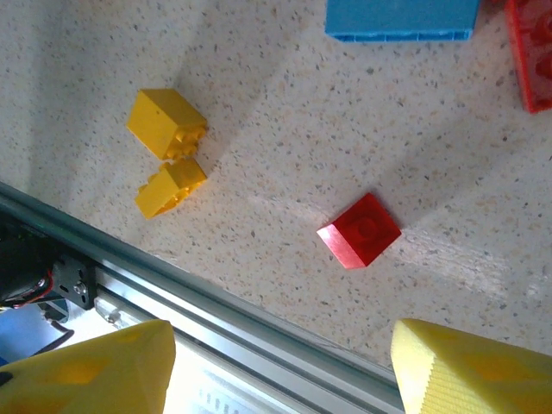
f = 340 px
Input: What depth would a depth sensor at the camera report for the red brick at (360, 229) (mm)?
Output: Depth: 195 millimeters.
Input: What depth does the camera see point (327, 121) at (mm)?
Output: Estimated at 205 millimeters.
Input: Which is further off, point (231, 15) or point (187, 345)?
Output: Point (187, 345) is deeper.
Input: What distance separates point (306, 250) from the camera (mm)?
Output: Estimated at 240 millimeters.
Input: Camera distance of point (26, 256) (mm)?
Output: That's 373 millimeters.
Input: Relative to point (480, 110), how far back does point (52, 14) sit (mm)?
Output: Looks like 114 millimeters.
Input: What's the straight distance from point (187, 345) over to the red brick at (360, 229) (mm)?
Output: They're about 235 millimeters apart.
